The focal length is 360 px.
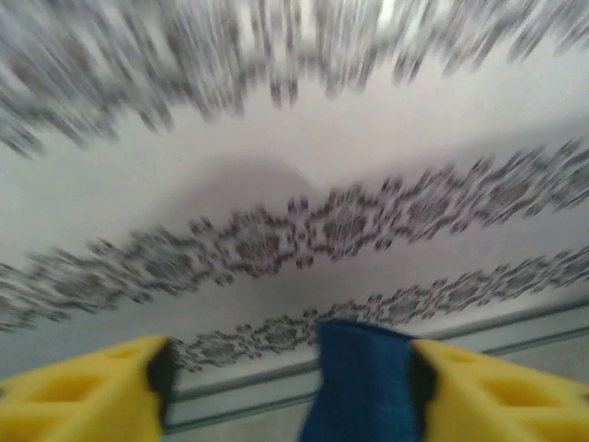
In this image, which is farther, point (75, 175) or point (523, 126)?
point (523, 126)

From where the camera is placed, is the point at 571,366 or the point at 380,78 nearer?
the point at 380,78

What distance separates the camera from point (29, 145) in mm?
161

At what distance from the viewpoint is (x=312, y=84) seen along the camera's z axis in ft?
0.55

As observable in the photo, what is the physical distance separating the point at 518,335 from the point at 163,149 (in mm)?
403

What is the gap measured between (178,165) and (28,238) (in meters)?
0.10

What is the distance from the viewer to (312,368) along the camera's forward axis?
0.38 meters

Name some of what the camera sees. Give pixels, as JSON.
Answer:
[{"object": "blue shirt", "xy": [363, 381]}]

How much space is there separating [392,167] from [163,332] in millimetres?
221

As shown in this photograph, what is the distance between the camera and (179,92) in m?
0.16

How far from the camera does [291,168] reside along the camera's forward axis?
0.20 meters

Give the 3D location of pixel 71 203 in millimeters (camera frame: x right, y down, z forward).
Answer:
(-114, -11, 189)

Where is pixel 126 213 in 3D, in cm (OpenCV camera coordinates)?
(-9.0, -0.6, 20.0)

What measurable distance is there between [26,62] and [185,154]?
71 mm

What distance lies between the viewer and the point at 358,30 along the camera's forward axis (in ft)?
0.50

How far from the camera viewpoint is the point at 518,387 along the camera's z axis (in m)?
0.07

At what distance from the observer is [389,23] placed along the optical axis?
153 millimetres

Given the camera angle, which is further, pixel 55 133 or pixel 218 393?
pixel 218 393
